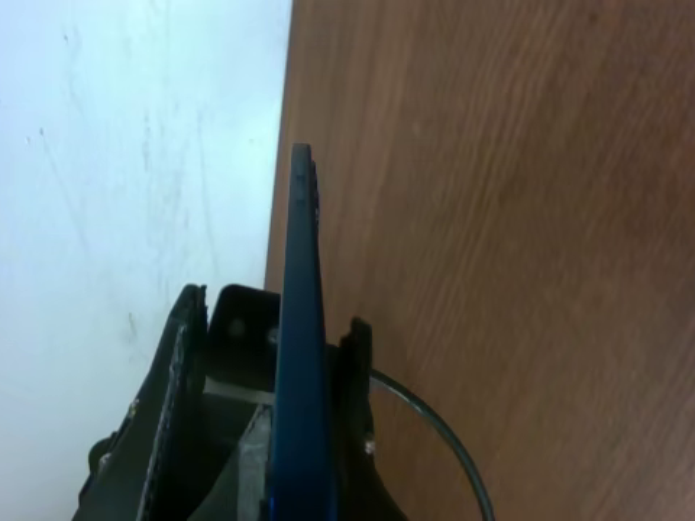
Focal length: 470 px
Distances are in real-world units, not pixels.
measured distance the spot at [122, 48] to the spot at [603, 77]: 335 millimetres
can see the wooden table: 1
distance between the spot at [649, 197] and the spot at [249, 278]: 424 millimetres
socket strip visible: 0
